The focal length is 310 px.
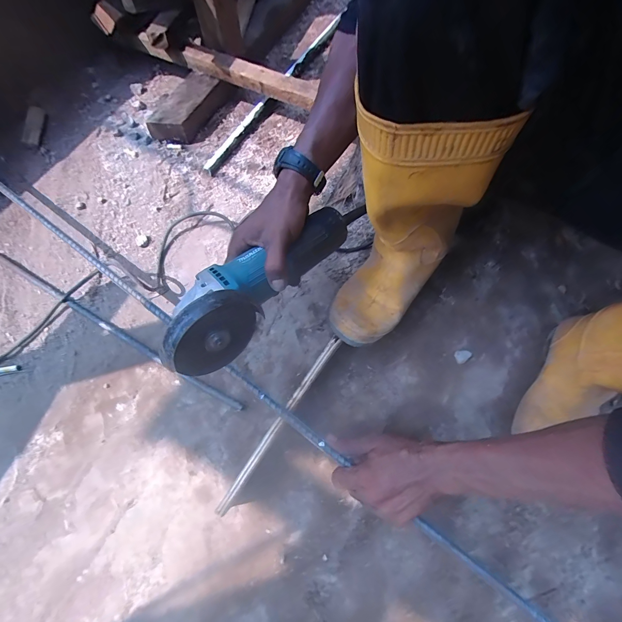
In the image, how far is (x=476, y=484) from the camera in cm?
31.8

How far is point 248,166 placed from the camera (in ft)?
2.063

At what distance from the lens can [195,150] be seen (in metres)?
0.641

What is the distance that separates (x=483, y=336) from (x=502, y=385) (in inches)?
3.12

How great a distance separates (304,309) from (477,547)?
16.06 inches

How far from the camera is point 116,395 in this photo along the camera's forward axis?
1.585 feet

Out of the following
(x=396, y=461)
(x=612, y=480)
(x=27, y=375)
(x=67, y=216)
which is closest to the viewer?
(x=612, y=480)

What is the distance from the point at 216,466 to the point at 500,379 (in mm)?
451

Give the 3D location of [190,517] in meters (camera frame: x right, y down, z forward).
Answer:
(-0.162, 0.280, 0.424)

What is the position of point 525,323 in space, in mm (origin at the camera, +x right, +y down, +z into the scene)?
(355, 20, 520)

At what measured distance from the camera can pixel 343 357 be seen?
1.647ft

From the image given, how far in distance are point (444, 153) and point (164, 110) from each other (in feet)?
1.996

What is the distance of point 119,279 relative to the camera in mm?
479

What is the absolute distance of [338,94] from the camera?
337 mm

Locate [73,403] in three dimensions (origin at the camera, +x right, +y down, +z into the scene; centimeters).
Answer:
(-36.0, 14.0, 47.6)

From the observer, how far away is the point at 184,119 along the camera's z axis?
608mm

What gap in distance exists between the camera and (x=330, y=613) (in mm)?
388

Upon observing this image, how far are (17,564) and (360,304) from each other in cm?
57.7

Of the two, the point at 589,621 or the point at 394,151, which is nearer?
the point at 394,151

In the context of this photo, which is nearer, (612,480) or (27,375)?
(612,480)

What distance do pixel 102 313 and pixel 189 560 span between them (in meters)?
0.389

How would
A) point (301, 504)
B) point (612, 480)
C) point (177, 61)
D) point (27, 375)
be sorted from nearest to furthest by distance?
point (612, 480) < point (301, 504) < point (27, 375) < point (177, 61)

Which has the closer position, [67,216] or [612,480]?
[612,480]
